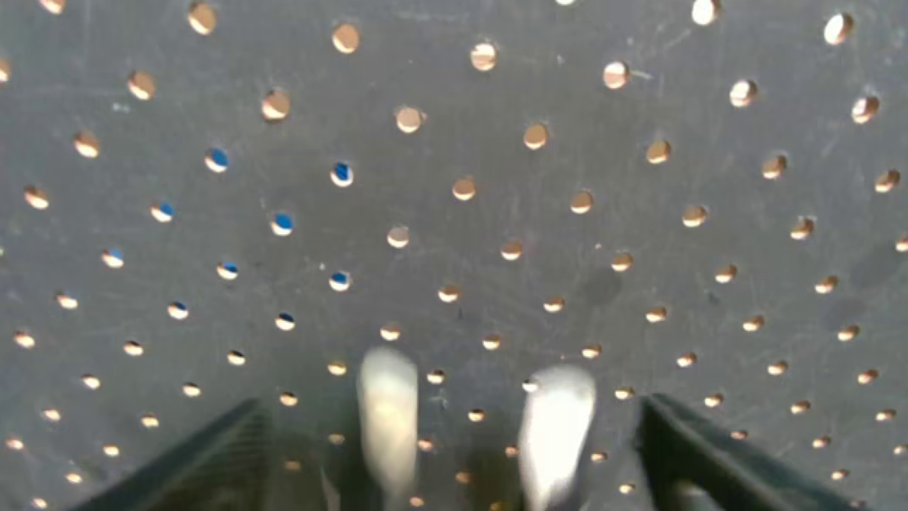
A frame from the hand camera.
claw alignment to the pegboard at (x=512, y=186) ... 1 cm right, 4 cm up
